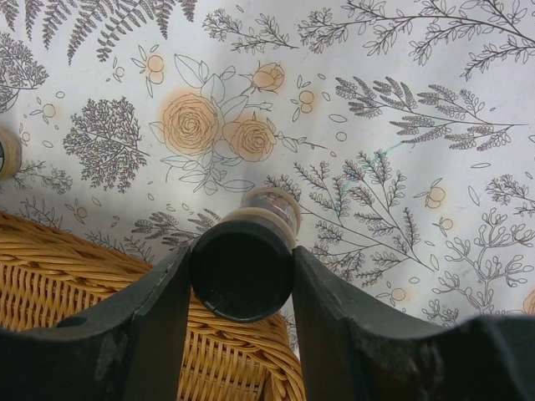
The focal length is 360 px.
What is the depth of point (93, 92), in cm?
23.7
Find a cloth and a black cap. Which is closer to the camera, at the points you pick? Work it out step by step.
Cloth: pixel (394, 108), depth ~ 21.7 cm
Black cap: pixel (241, 256), depth ~ 13.2 cm
Comparison: 13.2 < 21.7
Closer to the camera: black cap
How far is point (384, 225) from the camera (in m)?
0.231
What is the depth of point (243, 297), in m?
0.134
